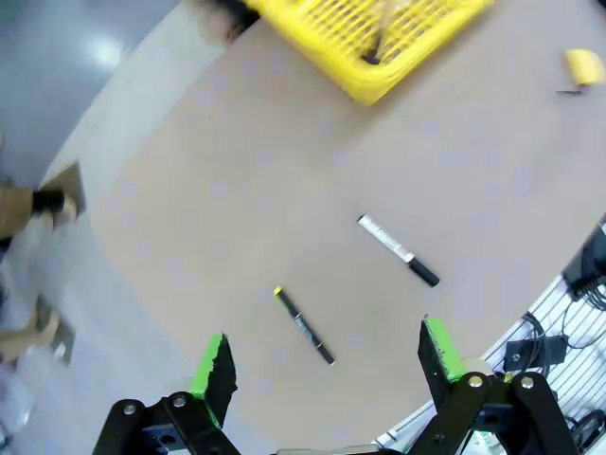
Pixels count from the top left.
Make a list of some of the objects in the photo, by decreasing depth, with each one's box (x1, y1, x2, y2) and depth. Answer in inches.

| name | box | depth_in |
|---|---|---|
| black marker with yellow end | [274, 286, 335, 365] | 18.4 |
| white marker | [358, 214, 439, 287] | 17.6 |
| yellow plastic basket | [246, 0, 491, 105] | 17.2 |

